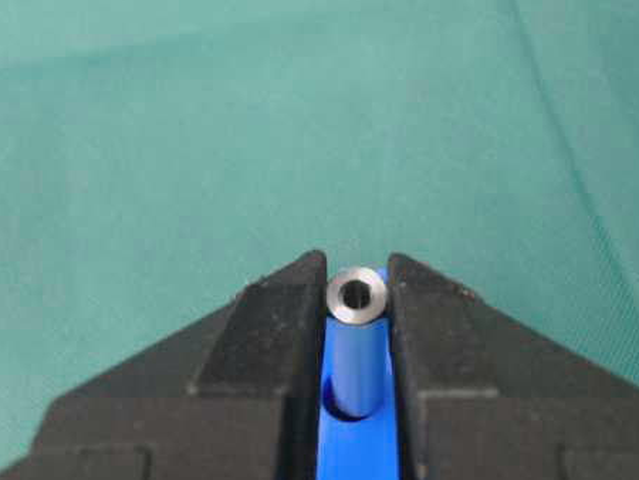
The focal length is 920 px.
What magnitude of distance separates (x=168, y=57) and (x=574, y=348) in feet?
0.565

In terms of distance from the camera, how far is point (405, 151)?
296 mm

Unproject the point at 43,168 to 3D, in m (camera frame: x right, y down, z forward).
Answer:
(-0.091, -0.024, 0.308)

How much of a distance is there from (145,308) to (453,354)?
7.17 inches

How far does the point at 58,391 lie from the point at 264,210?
8.1 cm

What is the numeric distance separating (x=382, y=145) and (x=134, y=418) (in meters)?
0.216

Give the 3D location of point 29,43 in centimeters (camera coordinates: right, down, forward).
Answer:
(-10.5, -7.1, 33.8)

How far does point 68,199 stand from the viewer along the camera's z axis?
0.983 feet

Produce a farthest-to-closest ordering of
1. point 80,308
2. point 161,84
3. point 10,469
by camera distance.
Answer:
1. point 161,84
2. point 80,308
3. point 10,469

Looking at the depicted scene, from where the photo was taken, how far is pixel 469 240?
0.276 m

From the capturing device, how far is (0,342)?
0.275 meters

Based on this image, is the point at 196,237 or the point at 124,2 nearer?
the point at 196,237

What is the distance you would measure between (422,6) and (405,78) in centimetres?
3.4

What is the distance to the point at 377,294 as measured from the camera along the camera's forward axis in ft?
0.465

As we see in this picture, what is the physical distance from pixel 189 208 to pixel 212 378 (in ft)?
0.643

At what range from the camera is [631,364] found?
0.819 ft

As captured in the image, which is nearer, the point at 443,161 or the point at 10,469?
the point at 10,469

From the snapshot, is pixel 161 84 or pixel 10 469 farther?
pixel 161 84

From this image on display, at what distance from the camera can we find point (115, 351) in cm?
27.0

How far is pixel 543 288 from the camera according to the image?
0.265 meters

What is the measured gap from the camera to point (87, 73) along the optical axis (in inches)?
12.89

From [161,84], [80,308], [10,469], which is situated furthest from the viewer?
[161,84]

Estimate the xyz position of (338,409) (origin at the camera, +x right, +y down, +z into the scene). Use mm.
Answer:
(4, 37, 202)
